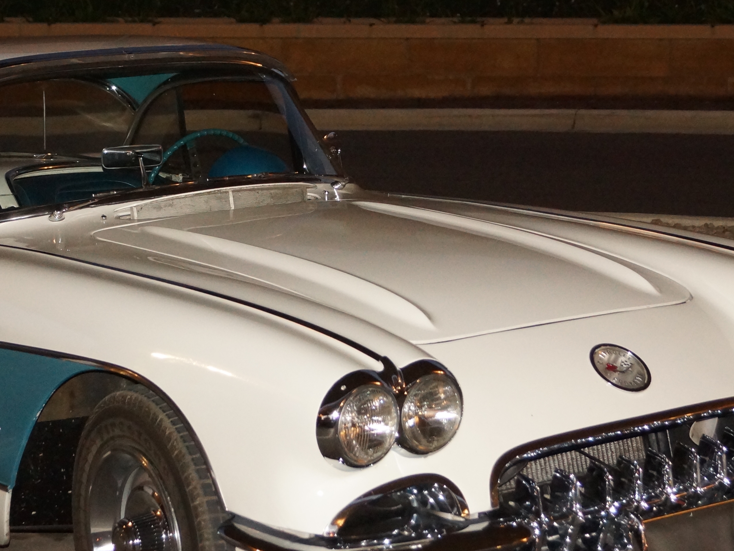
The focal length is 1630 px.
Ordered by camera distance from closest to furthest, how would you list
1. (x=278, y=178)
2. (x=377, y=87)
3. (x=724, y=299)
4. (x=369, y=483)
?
(x=369, y=483), (x=724, y=299), (x=278, y=178), (x=377, y=87)

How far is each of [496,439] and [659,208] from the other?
729 cm

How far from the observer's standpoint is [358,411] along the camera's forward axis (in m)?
3.52

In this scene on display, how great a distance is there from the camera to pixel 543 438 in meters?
3.71

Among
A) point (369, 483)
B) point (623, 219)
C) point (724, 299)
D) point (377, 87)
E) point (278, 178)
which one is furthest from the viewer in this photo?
point (377, 87)

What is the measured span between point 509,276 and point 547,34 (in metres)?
13.4

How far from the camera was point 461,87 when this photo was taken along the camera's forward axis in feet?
57.1

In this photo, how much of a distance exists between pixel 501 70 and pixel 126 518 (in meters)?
13.9

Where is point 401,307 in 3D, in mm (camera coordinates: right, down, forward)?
(84, 77, 4005)

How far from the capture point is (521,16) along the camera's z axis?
18192 mm

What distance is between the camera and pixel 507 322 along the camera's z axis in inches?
158

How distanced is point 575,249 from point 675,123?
36.2ft

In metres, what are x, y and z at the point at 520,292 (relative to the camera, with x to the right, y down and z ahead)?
(0.39, 0.04, 4.23)

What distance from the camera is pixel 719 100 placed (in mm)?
16863

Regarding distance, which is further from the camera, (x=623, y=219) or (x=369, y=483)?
(x=623, y=219)

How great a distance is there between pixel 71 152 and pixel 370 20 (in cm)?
1266

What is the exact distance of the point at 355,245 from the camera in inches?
180

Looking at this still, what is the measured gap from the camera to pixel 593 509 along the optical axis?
148 inches

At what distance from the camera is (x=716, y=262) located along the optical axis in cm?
463

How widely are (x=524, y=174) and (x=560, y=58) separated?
5.25 metres

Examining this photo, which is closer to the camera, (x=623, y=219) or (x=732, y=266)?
(x=732, y=266)

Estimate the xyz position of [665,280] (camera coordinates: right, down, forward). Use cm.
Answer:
(82, 1, 454)

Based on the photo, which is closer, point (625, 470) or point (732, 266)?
point (625, 470)
